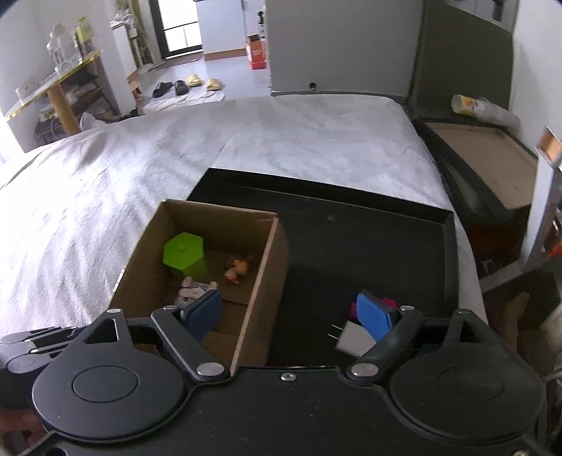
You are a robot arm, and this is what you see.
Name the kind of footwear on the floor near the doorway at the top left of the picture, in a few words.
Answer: slippers or sandals
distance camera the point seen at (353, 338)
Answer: 25.0 cm
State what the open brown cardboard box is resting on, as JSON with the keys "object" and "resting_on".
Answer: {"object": "open brown cardboard box", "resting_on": "black mat or tray"}
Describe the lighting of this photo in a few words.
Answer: bright indoor light
